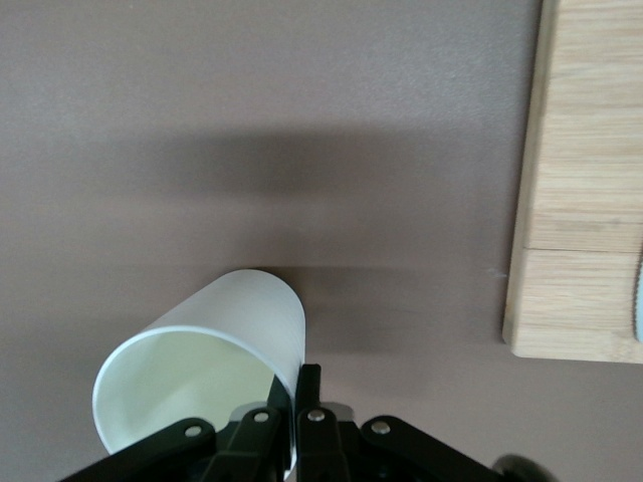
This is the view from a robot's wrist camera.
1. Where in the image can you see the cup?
(x=206, y=373)
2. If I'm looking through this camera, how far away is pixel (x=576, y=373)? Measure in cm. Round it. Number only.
20
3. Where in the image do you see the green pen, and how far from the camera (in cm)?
no green pen visible
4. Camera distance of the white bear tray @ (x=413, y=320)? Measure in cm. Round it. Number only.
not in view
